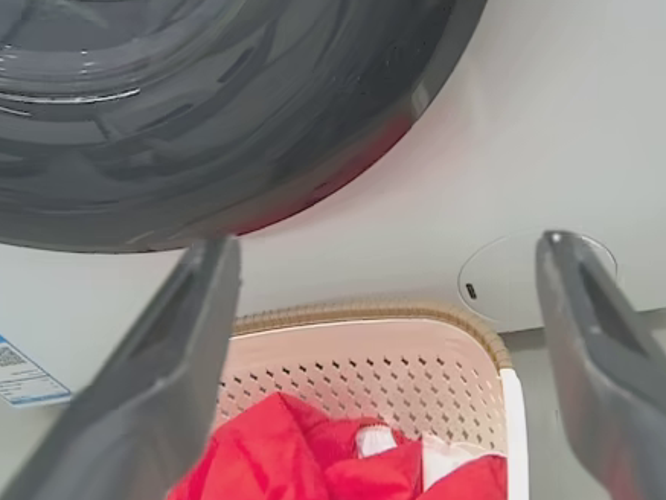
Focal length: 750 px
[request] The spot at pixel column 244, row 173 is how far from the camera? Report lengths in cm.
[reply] About 43.7 cm
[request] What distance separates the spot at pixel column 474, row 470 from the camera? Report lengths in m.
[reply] About 0.448 m
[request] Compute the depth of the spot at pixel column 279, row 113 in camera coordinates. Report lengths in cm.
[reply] About 41.2 cm
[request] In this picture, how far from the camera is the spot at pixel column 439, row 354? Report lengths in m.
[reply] About 0.480 m
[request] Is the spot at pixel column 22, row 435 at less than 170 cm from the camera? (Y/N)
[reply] Y
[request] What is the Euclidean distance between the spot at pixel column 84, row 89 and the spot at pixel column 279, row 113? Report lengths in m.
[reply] About 0.114 m
